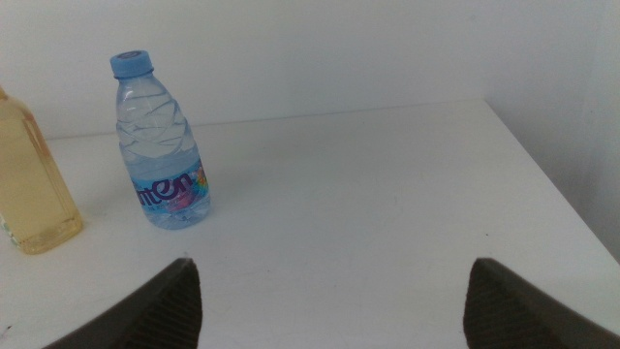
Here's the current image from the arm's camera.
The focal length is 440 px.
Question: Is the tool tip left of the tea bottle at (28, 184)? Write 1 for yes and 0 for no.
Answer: 0

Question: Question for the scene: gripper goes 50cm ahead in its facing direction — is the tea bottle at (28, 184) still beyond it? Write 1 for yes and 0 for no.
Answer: 0

